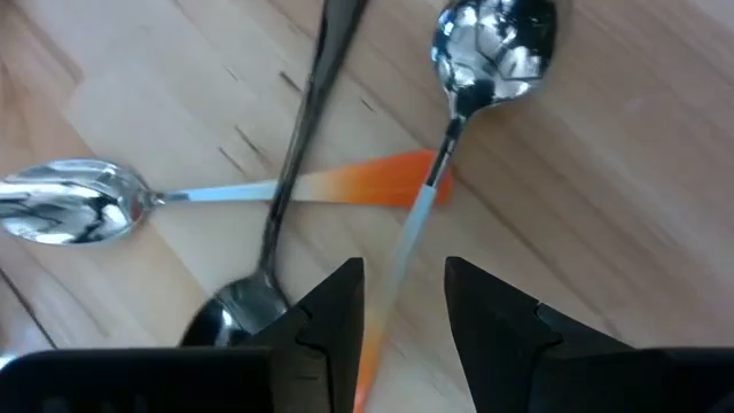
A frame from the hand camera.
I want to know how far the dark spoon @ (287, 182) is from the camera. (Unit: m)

0.134

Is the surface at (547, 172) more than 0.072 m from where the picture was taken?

Yep

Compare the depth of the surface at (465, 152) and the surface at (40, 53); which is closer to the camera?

surface at (465, 152)

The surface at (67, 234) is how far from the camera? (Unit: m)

0.143

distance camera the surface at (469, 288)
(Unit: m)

0.085

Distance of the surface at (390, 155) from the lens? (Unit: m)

0.125

